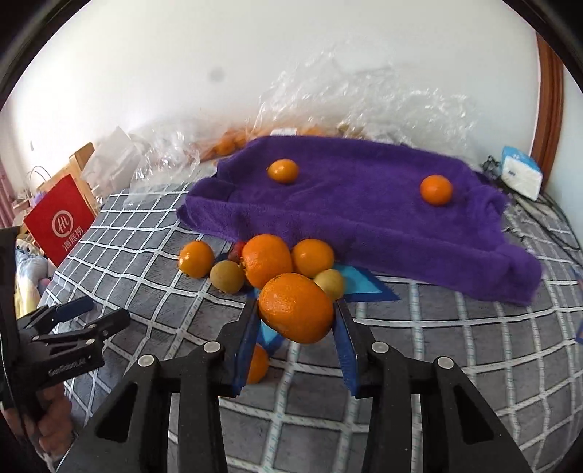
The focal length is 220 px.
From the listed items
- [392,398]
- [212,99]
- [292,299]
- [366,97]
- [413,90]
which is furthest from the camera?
[212,99]

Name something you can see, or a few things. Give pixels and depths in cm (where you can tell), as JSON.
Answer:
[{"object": "crinkled clear plastic bags", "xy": [233, 144]}, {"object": "large orange", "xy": [296, 307], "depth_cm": 9.8}, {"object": "purple towel", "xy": [364, 204], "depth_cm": 23.4}, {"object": "small orange fruit", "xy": [257, 366], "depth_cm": 11.7}]

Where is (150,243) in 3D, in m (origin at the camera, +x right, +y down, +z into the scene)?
(-0.173, -0.004, 0.227)

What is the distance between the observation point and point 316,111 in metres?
0.372

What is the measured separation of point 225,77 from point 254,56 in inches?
3.38

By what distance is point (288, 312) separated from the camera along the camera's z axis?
9.7cm

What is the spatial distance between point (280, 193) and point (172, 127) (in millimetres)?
320

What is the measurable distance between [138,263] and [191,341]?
0.420 ft

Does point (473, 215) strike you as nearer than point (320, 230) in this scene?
No

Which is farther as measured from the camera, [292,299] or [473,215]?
[473,215]

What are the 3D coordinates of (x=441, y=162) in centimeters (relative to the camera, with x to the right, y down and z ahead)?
(20.9, -12.3, 25.5)

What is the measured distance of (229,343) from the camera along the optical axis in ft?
0.257

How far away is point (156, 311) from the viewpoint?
0.538 ft

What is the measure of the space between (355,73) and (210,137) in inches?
11.96

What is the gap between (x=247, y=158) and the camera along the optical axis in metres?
0.305

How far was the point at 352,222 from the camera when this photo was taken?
6.48 inches

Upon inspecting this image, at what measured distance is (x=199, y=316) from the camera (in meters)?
0.159

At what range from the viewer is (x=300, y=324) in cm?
9.7
